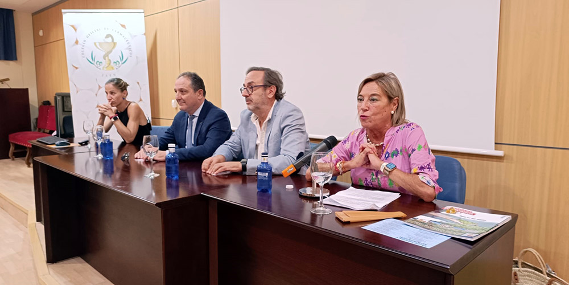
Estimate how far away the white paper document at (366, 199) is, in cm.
150.1
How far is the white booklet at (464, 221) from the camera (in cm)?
123.5
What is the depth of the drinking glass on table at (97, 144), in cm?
275.5
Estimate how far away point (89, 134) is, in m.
3.207
